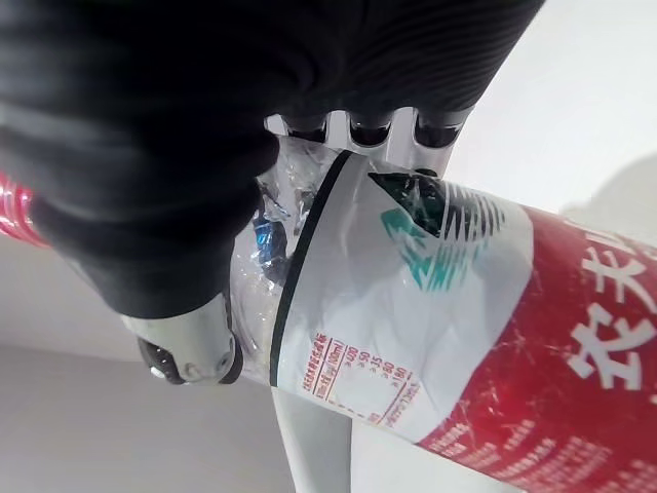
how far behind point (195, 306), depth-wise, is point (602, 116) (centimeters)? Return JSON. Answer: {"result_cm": 11.8}
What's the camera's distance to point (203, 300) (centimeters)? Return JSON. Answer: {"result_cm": 6.4}
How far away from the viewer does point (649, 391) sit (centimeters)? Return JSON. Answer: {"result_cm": 6.8}
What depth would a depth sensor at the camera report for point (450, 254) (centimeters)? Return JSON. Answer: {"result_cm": 7.9}
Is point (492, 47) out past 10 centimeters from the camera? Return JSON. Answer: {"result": false}
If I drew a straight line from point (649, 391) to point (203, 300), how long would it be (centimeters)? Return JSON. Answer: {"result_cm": 10.0}
